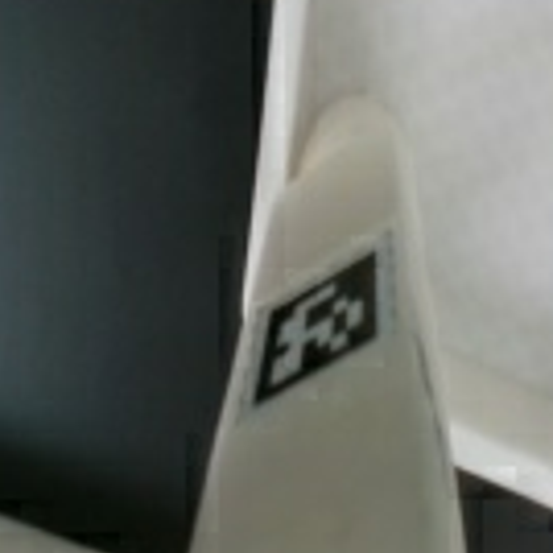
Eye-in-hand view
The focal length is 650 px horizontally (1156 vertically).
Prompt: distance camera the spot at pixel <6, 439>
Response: 219 mm

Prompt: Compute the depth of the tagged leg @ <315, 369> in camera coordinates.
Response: 94 mm

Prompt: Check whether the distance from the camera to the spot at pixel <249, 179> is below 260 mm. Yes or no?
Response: yes

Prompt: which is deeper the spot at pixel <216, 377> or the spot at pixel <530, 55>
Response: the spot at pixel <216, 377>

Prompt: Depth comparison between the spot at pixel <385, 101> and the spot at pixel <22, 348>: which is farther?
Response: the spot at pixel <22, 348>

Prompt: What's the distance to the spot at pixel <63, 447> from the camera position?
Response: 217 mm

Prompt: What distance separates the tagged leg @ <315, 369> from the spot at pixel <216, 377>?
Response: 114 mm

